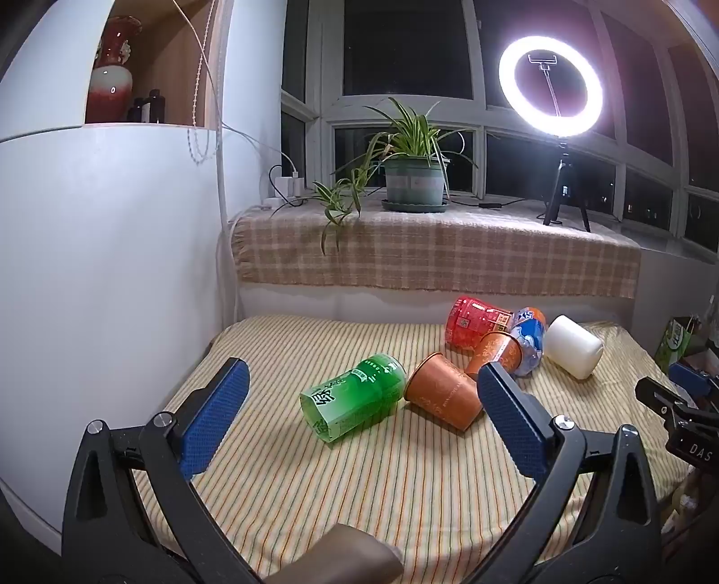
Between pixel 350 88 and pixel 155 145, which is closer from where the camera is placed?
pixel 155 145

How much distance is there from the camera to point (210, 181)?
1.504 feet

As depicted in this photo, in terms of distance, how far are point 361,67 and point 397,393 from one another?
1290mm

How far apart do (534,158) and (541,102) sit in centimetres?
74.8

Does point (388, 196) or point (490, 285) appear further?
point (388, 196)

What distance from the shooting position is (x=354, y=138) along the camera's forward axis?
44.14 inches

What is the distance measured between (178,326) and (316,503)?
0.364m

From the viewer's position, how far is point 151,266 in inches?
13.14

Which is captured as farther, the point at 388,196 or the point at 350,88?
the point at 350,88

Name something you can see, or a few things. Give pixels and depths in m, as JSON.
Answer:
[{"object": "potted plant", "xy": [414, 180], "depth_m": 0.525}, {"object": "orange paper cup", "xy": [443, 395], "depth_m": 0.271}, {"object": "green cup", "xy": [353, 400], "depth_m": 0.269}, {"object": "red cup", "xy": [474, 321], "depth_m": 0.382}, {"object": "white cup", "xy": [573, 346], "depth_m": 0.316}, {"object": "striped cloth", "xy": [405, 494], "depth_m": 0.204}]

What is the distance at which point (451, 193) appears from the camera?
1.140 m

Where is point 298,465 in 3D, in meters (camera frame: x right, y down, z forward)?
(-0.064, 0.188, 0.238)

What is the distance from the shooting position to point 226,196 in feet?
1.656

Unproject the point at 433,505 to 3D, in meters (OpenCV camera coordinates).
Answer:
(0.068, 0.205, 0.189)

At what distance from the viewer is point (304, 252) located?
1.672 ft

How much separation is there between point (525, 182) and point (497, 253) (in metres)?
0.903

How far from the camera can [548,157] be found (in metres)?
0.990

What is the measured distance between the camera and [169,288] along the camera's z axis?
1.242 ft
